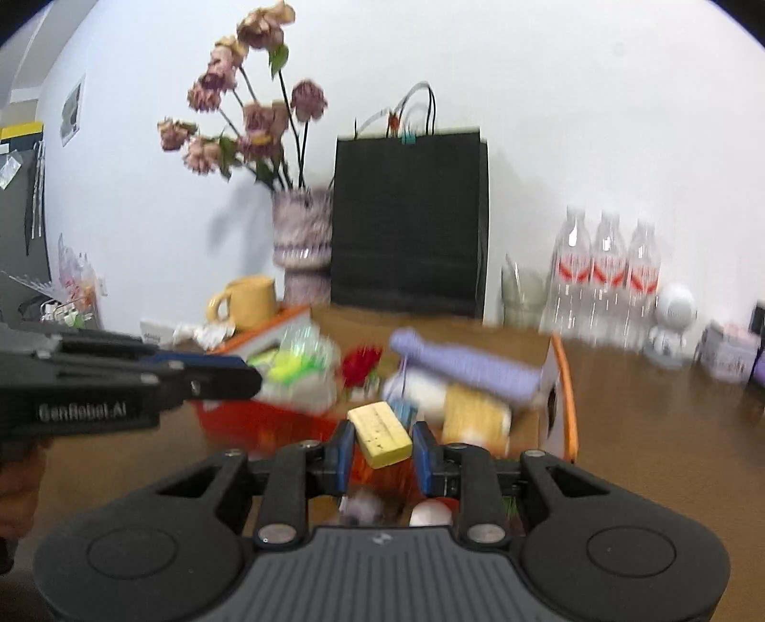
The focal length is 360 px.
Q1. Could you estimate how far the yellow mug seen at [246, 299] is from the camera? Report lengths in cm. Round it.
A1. 59 centimeters from the camera.

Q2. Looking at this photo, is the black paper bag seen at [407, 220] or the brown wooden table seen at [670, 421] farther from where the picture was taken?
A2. The black paper bag, I'd say.

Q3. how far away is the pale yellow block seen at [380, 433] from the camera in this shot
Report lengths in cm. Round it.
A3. I'd estimate 15 centimeters.

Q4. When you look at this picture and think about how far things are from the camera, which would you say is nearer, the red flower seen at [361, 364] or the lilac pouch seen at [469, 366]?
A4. I'd say the lilac pouch.

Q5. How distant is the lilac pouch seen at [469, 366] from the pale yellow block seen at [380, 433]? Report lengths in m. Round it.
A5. I'd say 0.18 meters.

